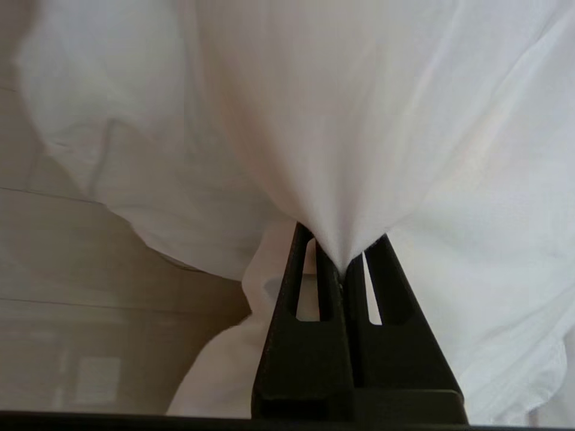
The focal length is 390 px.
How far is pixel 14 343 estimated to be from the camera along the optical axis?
705 mm

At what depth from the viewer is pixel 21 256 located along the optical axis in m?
0.742

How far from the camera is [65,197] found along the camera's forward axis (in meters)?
0.789

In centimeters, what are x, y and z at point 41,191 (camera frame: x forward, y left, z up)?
(77.9, 48.2, 4.8)

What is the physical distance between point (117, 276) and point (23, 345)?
7.56 inches

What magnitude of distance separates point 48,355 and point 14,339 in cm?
6.3

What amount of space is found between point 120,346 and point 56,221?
27.5 centimetres

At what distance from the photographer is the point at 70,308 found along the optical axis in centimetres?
74.6

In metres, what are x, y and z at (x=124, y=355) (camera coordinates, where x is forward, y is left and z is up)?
(0.755, 0.313, -0.271)

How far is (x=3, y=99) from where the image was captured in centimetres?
79.4

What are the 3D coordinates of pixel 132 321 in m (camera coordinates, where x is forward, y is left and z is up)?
(0.771, 0.304, -0.208)

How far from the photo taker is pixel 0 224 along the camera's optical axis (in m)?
0.743

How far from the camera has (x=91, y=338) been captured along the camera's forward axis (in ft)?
2.445

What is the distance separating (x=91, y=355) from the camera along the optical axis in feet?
2.424

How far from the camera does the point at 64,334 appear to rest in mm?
733
